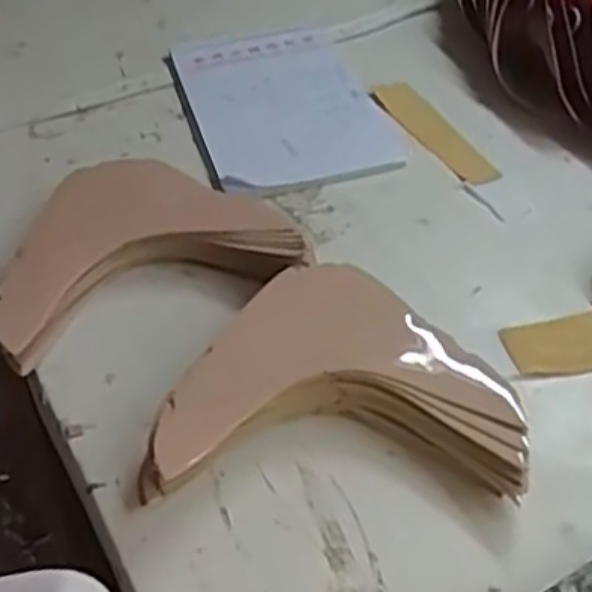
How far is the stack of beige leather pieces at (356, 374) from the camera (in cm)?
53.3
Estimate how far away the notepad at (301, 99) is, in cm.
75.5
